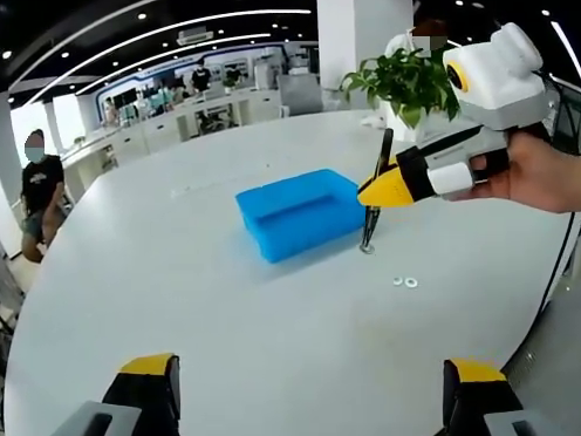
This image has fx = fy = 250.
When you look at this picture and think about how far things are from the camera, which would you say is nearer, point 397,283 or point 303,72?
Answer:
Point 397,283
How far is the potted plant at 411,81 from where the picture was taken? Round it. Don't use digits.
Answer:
Twenty inches
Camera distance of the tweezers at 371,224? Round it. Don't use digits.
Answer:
Nine inches
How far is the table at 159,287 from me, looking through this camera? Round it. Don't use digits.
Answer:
Twelve inches
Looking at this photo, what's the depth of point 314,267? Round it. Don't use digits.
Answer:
Twelve inches
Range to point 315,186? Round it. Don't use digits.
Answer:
Seventeen inches
